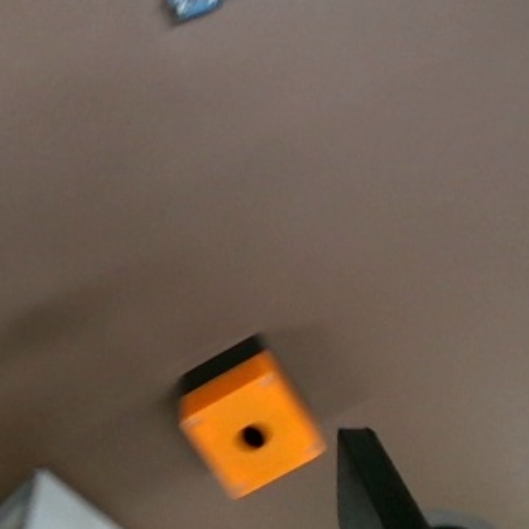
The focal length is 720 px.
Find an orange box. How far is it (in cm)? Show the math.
Pixel: (247, 421)
Endpoints: (208, 360), (278, 475)
Size in pixels = √((278 − 208)² + (475 − 360)²) = 135 px
Physical size ≈ 9.7 cm
Distance from the camera = focal length × physical size ÷ size in pixels = 720 × 9.7 ÷ 135 = 51.7 cm
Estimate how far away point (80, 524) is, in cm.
56.1
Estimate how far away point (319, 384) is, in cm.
56.9
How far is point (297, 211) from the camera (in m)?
0.53
